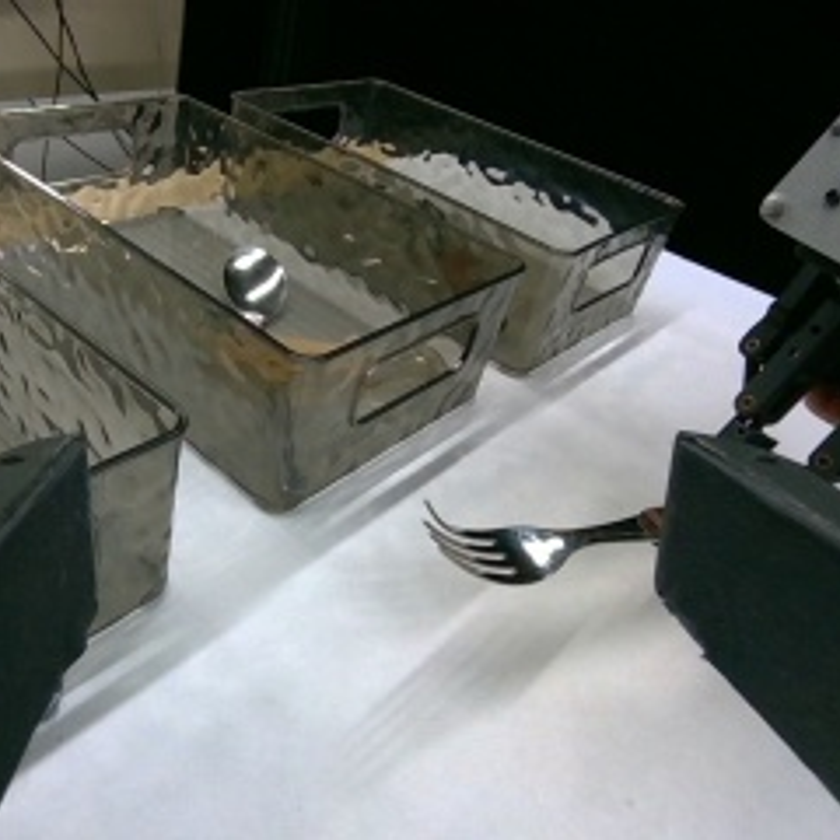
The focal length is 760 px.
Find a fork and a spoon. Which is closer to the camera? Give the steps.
Fork: pixel (512, 554), depth ≈ 25.7 cm
Spoon: pixel (253, 271), depth ≈ 41.1 cm
Comparison: 25.7 < 41.1
Closer to the camera: fork
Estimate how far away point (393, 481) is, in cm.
33.4
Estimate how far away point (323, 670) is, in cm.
25.3
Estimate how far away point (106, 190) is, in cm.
47.4
